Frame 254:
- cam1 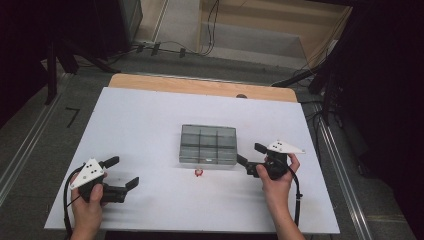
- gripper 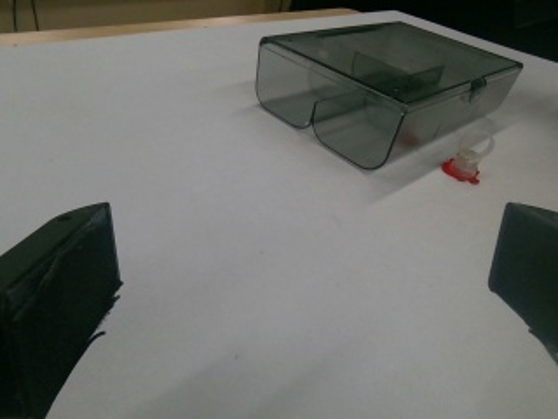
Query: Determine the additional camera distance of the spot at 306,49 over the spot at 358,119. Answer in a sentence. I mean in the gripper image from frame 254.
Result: Along the depth axis, the spot at 306,49 lies beyond the spot at 358,119 by 0.072 m.
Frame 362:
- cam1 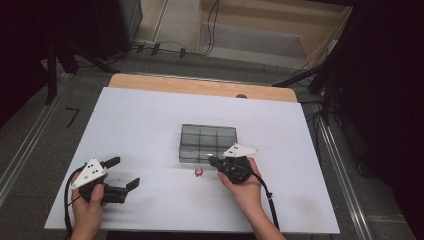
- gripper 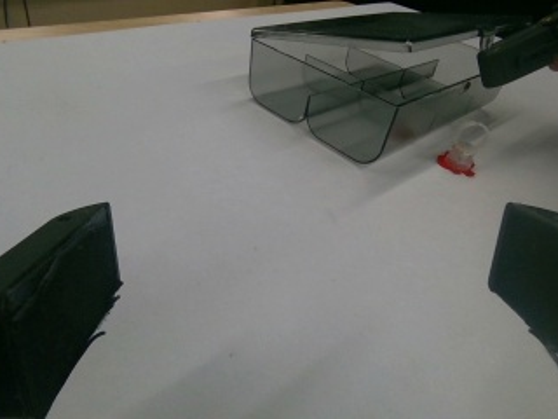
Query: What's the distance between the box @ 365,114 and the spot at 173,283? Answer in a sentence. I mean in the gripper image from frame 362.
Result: Taking depth into account, the box @ 365,114 and the spot at 173,283 are 0.146 m apart.
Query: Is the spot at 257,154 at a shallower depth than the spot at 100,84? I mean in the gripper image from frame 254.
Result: yes
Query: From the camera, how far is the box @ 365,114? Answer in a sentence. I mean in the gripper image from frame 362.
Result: The camera sees the box @ 365,114 at a depth of 0.224 m.
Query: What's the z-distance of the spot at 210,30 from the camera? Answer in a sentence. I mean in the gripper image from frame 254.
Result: The spot at 210,30 sits 0.433 m from the camera.
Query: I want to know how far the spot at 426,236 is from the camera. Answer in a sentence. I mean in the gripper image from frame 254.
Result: Seen from the camera, the spot at 426,236 lies at a depth of 0.205 m.
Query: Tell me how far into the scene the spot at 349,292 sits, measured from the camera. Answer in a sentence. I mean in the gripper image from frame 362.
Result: Seen from the camera, the spot at 349,292 lies at a depth of 0.165 m.
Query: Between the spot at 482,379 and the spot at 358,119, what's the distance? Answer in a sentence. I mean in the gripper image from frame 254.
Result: The direct distance between the spot at 482,379 and the spot at 358,119 works out to 0.150 m.
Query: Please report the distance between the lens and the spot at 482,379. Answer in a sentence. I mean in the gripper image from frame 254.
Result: Seen from the camera, the spot at 482,379 lies at a depth of 0.145 m.
